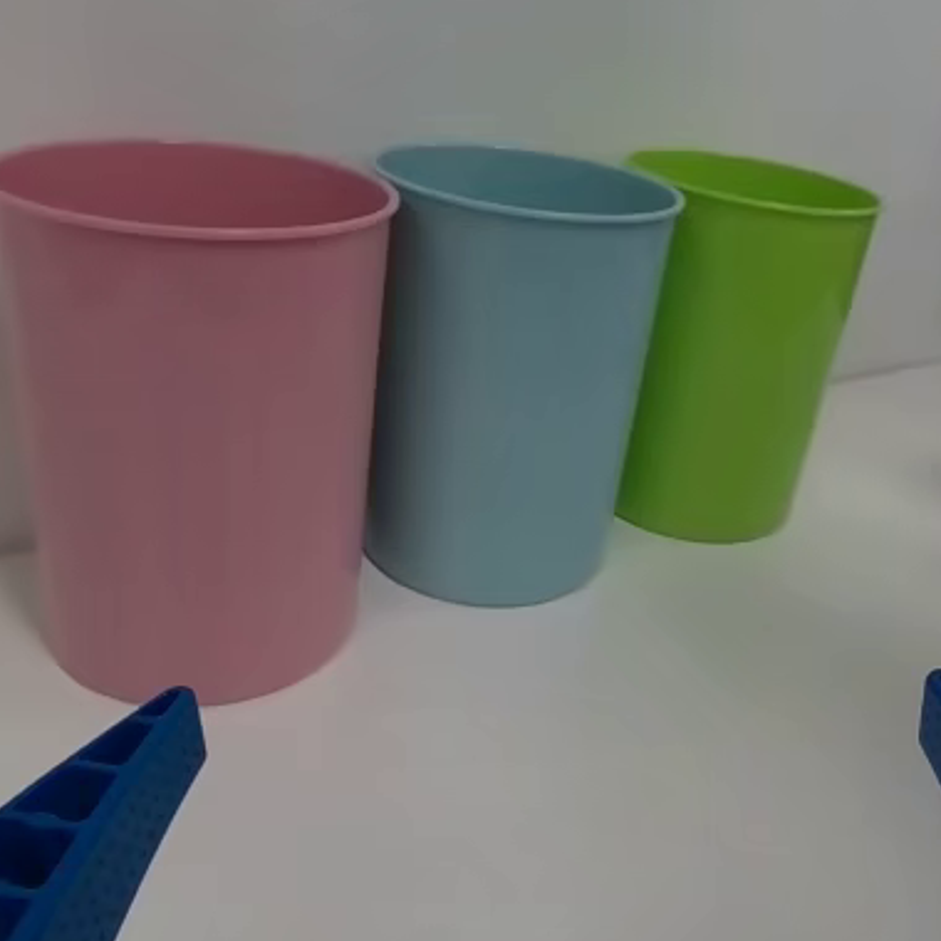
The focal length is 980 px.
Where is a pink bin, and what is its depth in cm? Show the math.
Position in the image: (194, 404)
Edge pixels: (23, 423), (370, 423)
Apparent size = 370 − 23 = 347 px
Actual size ≈ 14.3 cm
Depth = focal length × actual size ÷ apparent size = 980 × 14.3 ÷ 347 = 40.4 cm
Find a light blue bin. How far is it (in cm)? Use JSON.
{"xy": [518, 365], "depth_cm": 47.8}
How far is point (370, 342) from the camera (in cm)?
43.6
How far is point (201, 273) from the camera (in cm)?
36.0
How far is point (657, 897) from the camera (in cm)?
38.0
